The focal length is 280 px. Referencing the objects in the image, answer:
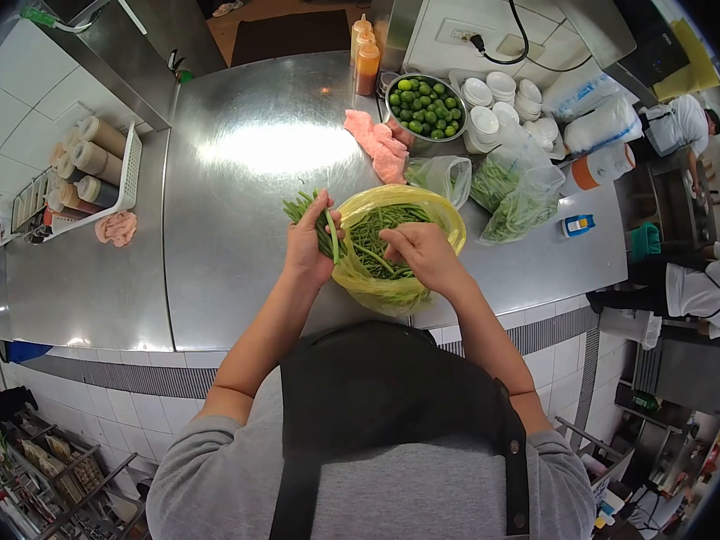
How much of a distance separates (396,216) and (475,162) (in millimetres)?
267

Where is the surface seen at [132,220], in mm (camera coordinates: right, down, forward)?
(-571, -126, 514)

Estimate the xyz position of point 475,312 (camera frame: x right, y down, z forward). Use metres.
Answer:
(0.153, 0.056, 0.341)

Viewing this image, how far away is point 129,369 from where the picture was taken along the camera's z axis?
1.341m

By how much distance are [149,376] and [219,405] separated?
5.652ft

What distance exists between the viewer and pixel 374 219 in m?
0.525

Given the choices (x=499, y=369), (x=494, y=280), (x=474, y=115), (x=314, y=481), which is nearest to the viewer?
(x=314, y=481)

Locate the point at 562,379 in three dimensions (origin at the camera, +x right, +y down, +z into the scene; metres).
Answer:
(1.520, 0.809, 1.532)

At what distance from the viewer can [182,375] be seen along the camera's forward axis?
140.6cm

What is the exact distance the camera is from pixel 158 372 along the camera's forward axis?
1.378 m

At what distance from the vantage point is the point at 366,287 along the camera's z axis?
44.6 centimetres

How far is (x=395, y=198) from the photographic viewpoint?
1.479ft

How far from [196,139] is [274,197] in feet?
0.920

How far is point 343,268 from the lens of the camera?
47.6 centimetres

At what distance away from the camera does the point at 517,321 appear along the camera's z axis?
1.549m

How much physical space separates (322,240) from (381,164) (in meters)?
0.252

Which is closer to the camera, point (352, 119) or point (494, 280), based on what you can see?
point (352, 119)

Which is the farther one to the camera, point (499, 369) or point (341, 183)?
point (341, 183)

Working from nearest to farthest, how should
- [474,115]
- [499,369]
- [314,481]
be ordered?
1. [314,481]
2. [499,369]
3. [474,115]

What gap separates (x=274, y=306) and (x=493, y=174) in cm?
50.7

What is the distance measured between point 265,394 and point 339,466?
0.116 m

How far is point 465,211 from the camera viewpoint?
623 mm

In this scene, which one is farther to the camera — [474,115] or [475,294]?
[474,115]
